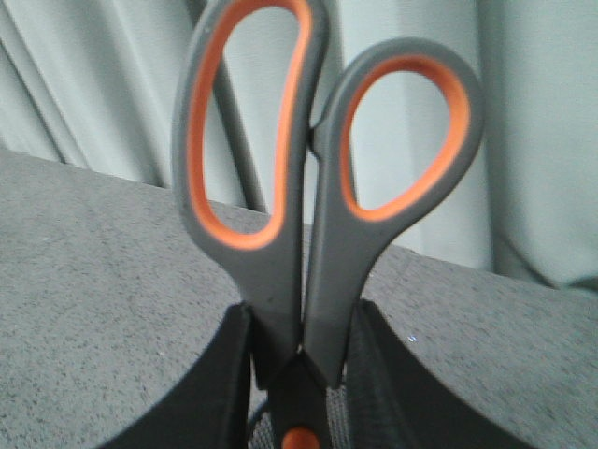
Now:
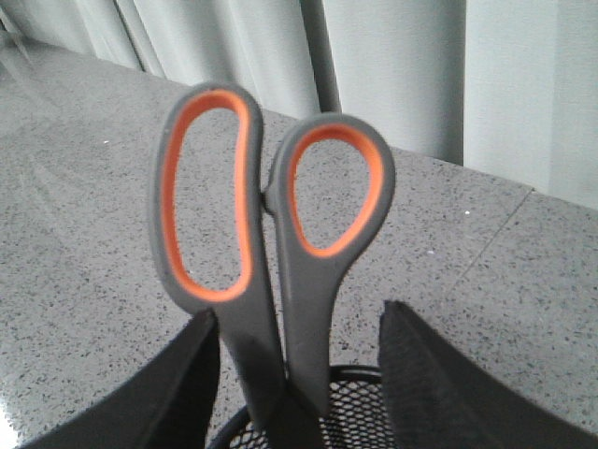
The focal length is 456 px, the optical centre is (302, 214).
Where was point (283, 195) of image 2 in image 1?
moved
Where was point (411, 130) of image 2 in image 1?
hidden
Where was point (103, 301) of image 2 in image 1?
[84, 391]
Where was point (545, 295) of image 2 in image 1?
[431, 331]
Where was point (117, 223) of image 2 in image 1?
[78, 317]
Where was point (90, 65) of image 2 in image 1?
[4, 160]
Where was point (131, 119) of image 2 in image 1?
[65, 214]
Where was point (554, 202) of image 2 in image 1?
[429, 260]
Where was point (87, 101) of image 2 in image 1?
[12, 198]
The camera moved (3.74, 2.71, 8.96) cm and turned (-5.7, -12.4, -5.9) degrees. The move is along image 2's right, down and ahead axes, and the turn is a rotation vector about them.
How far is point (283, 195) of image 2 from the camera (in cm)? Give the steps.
In image 1: it moved, so can't triangulate
Depth by eye: about 13.7 cm
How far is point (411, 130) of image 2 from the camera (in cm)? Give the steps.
In image 1: hidden, so can't triangulate
Depth by eye: about 40.0 cm
